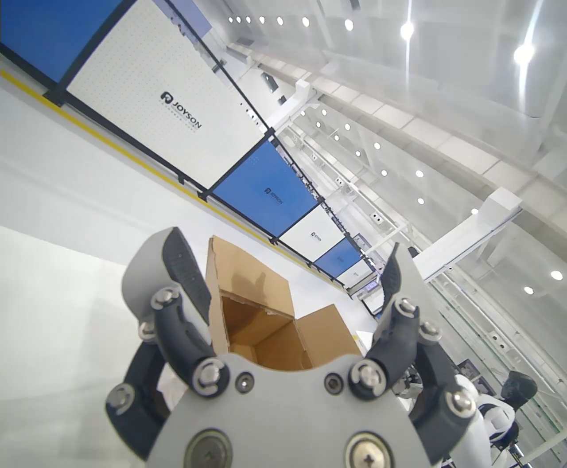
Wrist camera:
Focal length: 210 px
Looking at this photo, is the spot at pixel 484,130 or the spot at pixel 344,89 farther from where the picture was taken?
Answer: The spot at pixel 344,89.
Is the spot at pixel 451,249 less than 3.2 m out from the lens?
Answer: Nope.
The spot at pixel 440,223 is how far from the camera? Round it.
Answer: Around 6.4 m.
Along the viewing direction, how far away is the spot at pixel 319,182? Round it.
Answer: Around 7.6 m.
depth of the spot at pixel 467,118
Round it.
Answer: Around 4.5 m.
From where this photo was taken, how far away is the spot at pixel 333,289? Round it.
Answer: Around 5.2 m.
